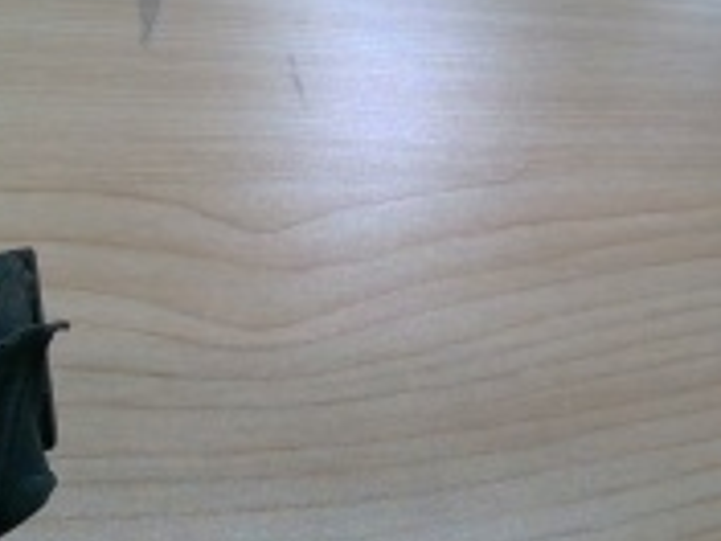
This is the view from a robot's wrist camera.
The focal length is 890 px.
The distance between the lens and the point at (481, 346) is 163 millimeters.
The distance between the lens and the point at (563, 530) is 138 millimeters.
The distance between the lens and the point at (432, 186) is 193 millimeters.
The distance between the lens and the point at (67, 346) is 149 millimeters.
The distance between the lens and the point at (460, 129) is 210 millimeters.
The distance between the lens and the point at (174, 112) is 198 millimeters.
